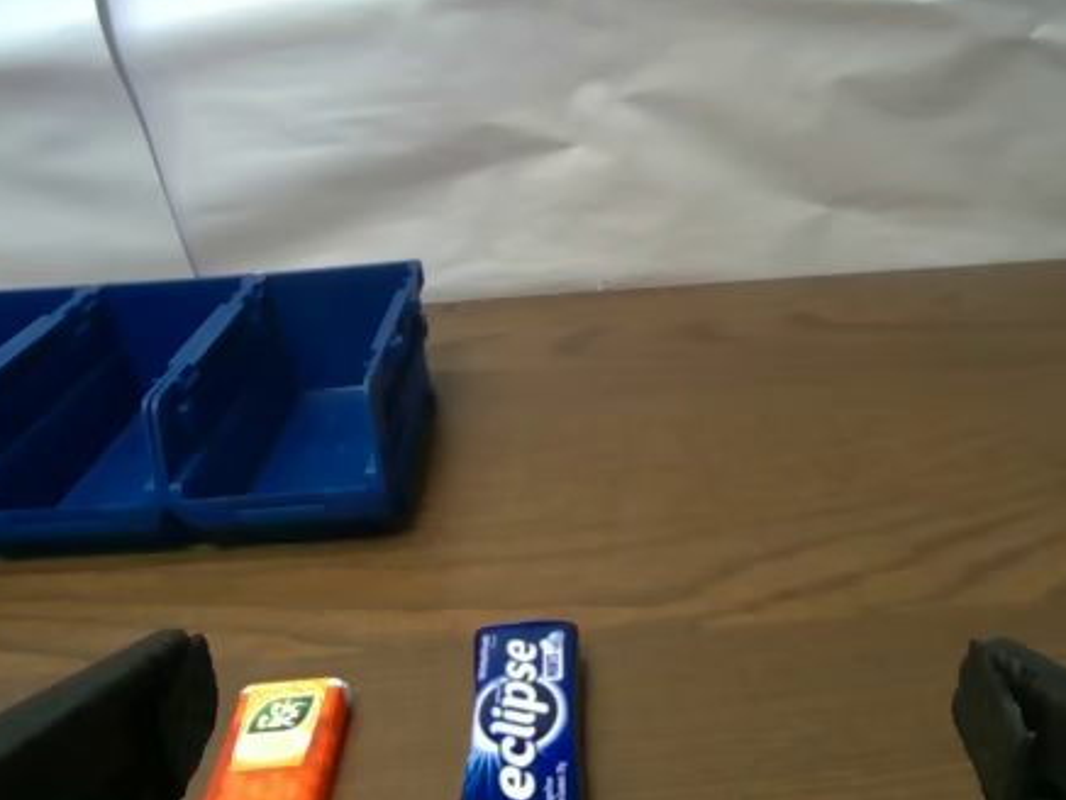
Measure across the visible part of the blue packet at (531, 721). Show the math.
True size ≈ 3.6 cm
Edge pixels: (472, 721), (581, 721)
Apparent size = 581 − 472 = 109 px
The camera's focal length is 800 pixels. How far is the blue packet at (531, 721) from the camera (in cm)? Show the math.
Distance = focal length × true size ÷ apparent size = 800 × 3.6 ÷ 109 = 26.4 cm
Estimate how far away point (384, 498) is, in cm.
36.3
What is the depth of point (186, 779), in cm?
9.2
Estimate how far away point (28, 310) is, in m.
0.477
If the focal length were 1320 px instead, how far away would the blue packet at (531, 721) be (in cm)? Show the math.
Distance = focal length × true size ÷ apparent size = 1320 × 3.6 ÷ 109 = 43.6 cm
